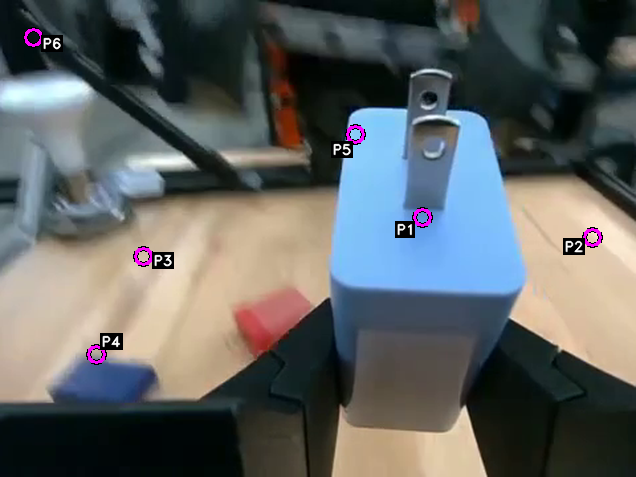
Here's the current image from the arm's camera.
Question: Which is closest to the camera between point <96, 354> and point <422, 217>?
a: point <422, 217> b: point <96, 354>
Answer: a

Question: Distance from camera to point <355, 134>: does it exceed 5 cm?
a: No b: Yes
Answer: b

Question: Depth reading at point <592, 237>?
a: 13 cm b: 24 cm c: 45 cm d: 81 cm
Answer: c

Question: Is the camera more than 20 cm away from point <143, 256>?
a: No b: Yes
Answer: b

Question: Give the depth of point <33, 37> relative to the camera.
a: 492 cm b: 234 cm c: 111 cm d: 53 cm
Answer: d

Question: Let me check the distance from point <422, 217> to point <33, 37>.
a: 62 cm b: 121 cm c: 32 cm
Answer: a

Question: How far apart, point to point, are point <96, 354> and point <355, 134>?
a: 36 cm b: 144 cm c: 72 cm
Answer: a

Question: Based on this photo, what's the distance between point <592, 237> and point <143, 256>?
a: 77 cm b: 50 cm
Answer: b

